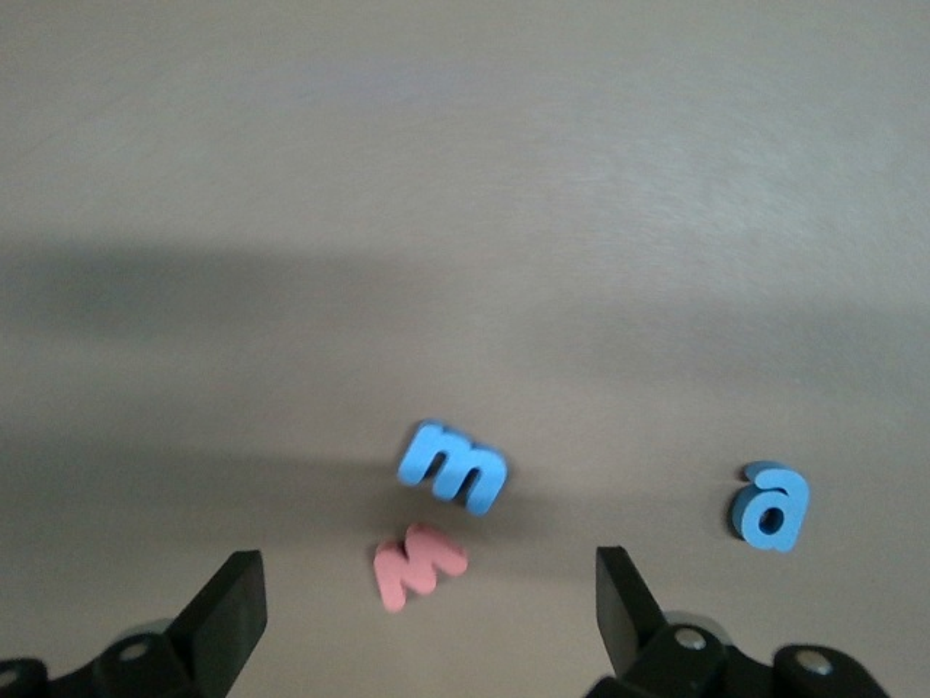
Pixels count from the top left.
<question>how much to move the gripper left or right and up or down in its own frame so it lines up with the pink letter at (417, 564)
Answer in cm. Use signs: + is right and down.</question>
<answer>[-0.8, 2.6]</answer>
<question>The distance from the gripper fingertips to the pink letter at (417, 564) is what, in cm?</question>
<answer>5.2</answer>
